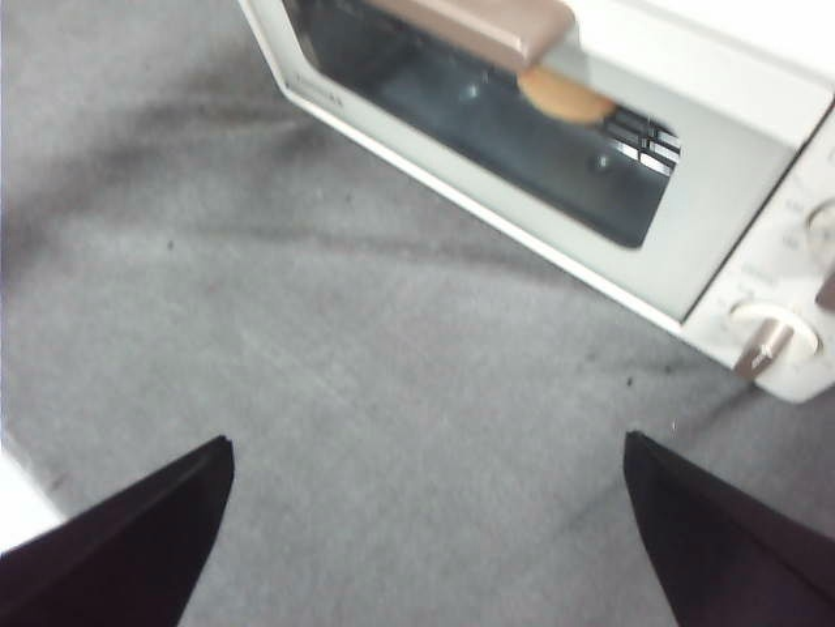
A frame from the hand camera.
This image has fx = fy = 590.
Is the gap between the fingertips and the handle @ column 509, row 33 smaller than 310 millimetres? Answer yes or no.
yes
